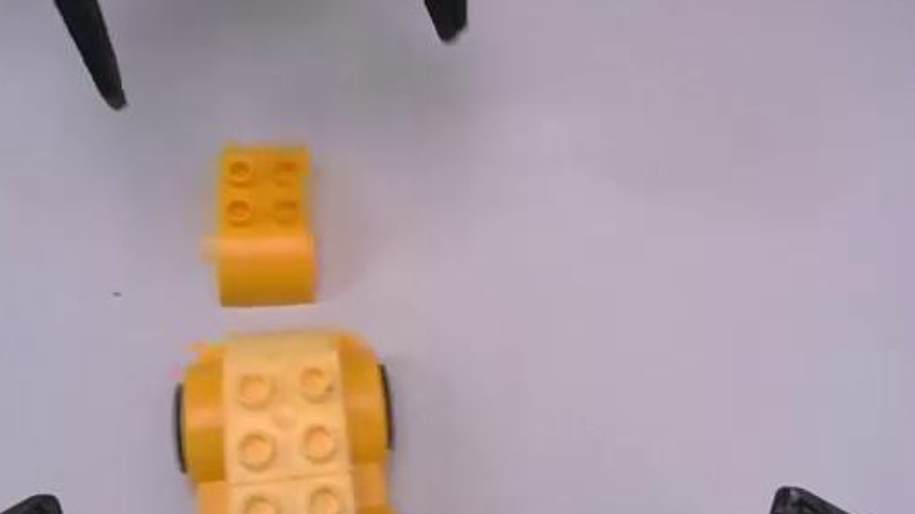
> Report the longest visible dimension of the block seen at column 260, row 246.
Around 56mm long.
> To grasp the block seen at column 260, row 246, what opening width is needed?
Looks like 30mm.
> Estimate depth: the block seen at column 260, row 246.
That's 232mm.
